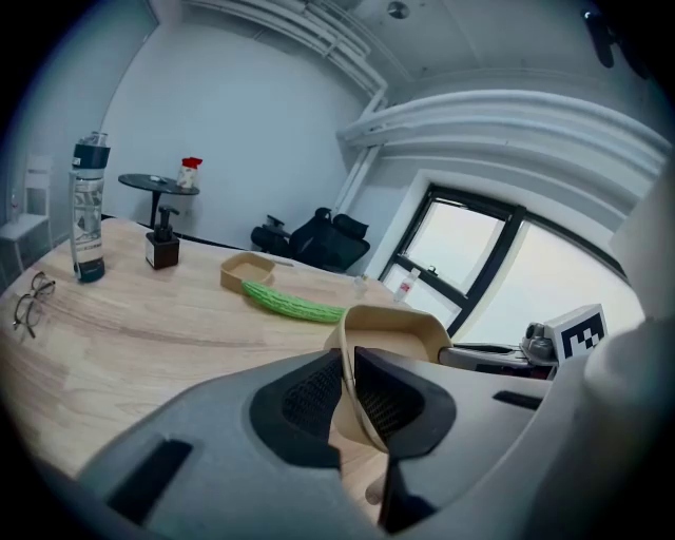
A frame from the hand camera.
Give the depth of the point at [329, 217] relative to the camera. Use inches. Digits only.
71.9
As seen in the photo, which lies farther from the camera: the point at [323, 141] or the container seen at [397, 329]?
point at [323, 141]
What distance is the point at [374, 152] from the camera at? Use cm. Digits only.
160.7
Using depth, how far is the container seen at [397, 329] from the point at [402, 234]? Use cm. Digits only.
157.0
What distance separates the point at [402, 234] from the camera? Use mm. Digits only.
1577
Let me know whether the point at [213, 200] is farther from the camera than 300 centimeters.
No
